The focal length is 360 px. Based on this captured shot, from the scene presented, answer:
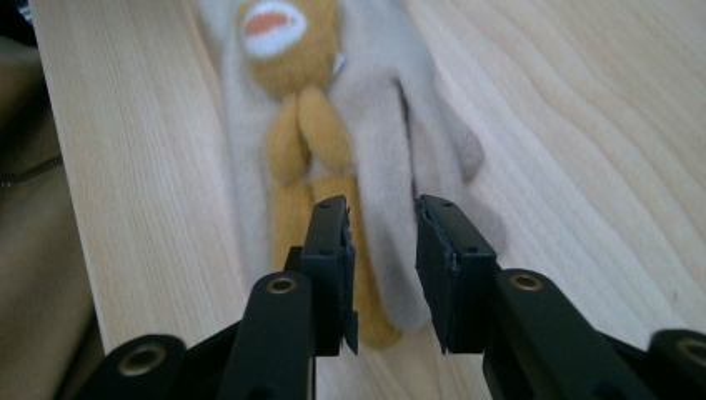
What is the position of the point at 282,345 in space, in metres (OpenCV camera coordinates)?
(-0.011, 0.022, 0.055)

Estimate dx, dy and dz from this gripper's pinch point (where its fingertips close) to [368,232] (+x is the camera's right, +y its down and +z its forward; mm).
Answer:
(-3, 6, 22)

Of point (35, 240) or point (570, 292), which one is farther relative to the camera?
point (35, 240)

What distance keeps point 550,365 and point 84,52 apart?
0.859 feet

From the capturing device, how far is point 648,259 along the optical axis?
145 millimetres

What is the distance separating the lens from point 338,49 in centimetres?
16.2

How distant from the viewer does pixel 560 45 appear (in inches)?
6.99

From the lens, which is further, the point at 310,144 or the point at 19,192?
the point at 19,192

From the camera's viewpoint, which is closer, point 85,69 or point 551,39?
point 551,39

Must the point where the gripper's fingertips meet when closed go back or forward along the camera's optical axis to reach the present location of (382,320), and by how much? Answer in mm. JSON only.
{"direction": "forward", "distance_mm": 22}

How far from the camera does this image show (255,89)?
0.535 feet

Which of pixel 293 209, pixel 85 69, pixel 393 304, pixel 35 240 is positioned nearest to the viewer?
pixel 393 304

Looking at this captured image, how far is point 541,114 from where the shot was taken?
0.17 meters

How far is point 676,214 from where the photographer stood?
149 millimetres

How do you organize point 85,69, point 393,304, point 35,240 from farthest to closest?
point 85,69 → point 35,240 → point 393,304

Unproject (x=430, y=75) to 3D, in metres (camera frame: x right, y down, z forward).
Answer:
(0.037, -0.058, 0.170)

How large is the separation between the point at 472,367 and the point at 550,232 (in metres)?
0.06

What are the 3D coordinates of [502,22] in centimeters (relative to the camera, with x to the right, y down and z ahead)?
(7.7, -9.1, 18.5)

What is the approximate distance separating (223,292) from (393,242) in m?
0.08

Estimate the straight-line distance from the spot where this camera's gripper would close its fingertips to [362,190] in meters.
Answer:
0.03

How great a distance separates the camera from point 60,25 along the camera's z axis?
0.21 m

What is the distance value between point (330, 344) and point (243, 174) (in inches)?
4.09

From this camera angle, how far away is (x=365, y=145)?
6.03 inches

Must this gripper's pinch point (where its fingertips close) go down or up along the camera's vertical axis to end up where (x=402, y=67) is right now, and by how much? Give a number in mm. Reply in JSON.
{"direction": "up", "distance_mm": 66}

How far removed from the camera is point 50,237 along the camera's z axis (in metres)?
0.18

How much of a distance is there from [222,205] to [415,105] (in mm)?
99

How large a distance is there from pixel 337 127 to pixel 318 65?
1.15 inches
